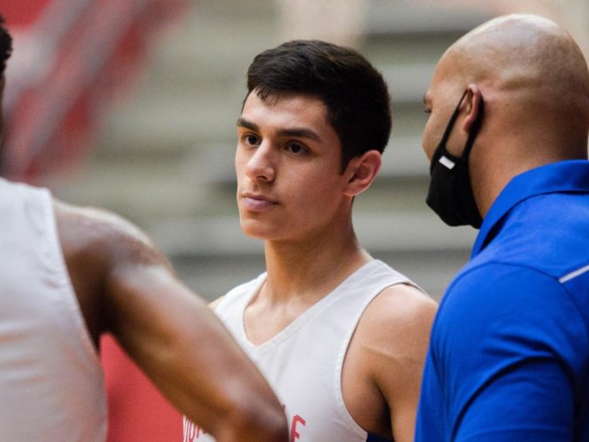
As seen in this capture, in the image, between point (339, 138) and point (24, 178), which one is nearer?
point (339, 138)

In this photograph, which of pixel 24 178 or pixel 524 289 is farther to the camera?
pixel 24 178

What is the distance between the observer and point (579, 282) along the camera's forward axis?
14.3 feet

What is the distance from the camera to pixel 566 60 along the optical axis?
4.96m

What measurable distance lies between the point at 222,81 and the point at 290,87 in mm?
14325

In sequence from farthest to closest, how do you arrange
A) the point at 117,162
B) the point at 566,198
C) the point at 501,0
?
the point at 117,162, the point at 501,0, the point at 566,198

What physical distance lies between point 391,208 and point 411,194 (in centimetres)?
21

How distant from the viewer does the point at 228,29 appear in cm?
2071

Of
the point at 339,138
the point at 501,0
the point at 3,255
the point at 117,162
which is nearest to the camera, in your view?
the point at 3,255

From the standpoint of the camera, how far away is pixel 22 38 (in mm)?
19813

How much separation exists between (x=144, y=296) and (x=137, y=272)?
65 mm

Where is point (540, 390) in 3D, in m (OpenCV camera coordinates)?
(0.44, 0.30, 4.06)

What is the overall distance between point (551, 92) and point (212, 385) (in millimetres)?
1314

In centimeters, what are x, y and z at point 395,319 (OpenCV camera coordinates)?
(26, 26, 591)

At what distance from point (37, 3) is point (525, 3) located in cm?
649

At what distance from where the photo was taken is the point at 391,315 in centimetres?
594

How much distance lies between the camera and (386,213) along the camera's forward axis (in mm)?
18792

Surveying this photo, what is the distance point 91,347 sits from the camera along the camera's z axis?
399 centimetres

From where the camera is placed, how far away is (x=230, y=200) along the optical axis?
63.2 ft

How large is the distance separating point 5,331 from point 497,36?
163 cm

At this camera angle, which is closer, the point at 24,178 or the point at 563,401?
the point at 563,401

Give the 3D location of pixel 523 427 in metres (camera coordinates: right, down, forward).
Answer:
(0.41, 0.37, 4.01)

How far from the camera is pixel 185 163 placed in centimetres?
2023
